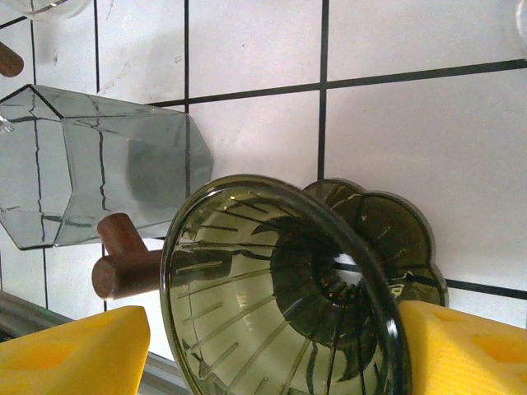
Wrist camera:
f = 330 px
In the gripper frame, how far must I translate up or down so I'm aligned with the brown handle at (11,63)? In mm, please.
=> up: 55
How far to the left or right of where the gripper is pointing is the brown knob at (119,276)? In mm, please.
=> left: 62
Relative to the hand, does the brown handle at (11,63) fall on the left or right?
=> left
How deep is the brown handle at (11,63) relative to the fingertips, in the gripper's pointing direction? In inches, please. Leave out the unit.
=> 9
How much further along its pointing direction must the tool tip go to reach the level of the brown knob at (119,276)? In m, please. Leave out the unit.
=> 0.04
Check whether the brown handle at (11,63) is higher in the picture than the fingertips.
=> yes
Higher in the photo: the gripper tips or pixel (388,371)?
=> the gripper tips
